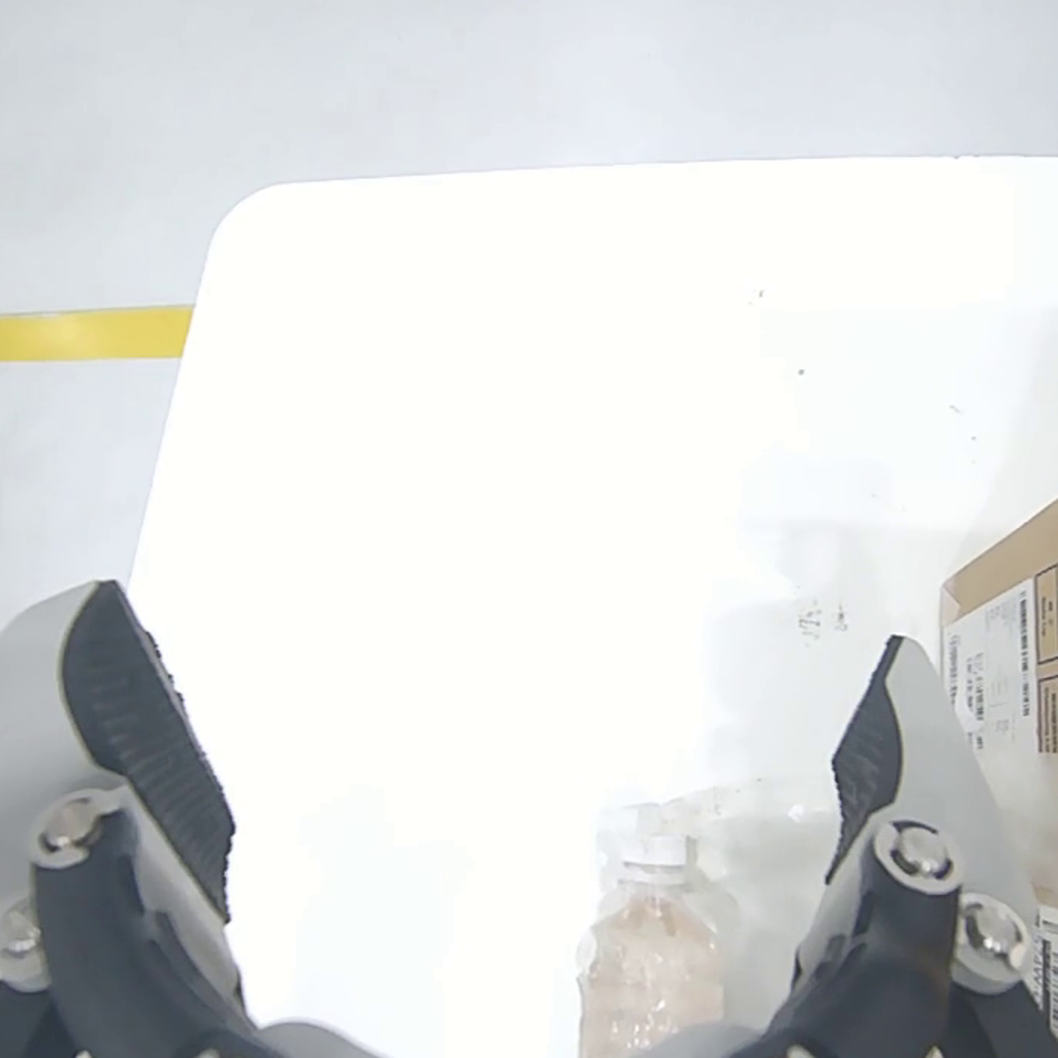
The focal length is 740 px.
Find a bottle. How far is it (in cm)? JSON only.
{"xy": [652, 973], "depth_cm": 32.0}
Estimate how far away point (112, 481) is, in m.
1.223
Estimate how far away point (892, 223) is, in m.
0.429
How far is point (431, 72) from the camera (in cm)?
131.1
